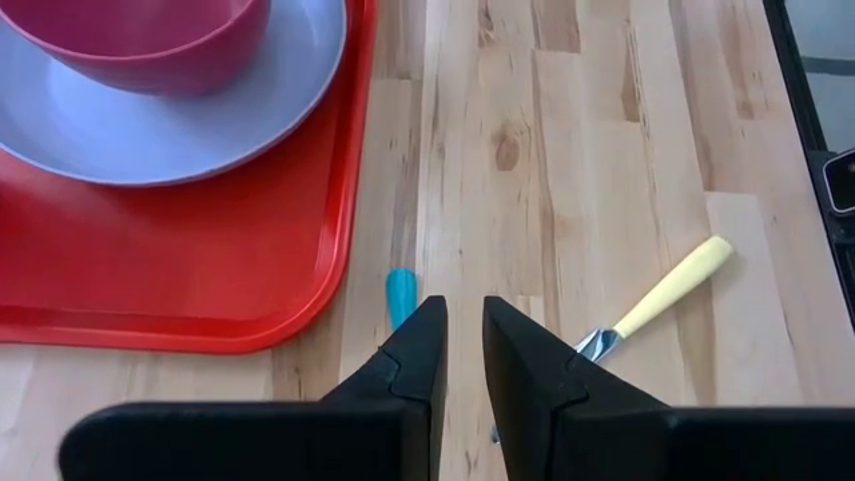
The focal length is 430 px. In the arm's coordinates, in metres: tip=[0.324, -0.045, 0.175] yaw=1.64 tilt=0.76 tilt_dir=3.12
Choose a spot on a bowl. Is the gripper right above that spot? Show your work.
Bowl: at (182, 51)
Spot straight below the gripper: (424, 385)
Offset right in the picture ~ -0.137 m
Offset up in the picture ~ 0.160 m
Picture right, in the arm's axes = (cos(yaw), sin(yaw)) = (cos(1.64), sin(1.64)) = (-0.069, 0.998)
Picture up, in the arm's axes = (-sin(yaw), cos(yaw)) = (-0.998, -0.069)
Move = offset right * picture right + offset up * picture up = -0.137 * (-0.069, 0.998) + 0.160 * (-0.998, -0.069) = (-0.150, -0.148) m
Goal = tip + move = (0.324, -0.045) + (-0.150, -0.148) = (0.174, -0.193) m
Distance to move = sqrt((-0.150)**2 + (-0.148)**2) = 0.211 m
Lined up (within 0.02 m)? 0.211 >= 0.02, so no
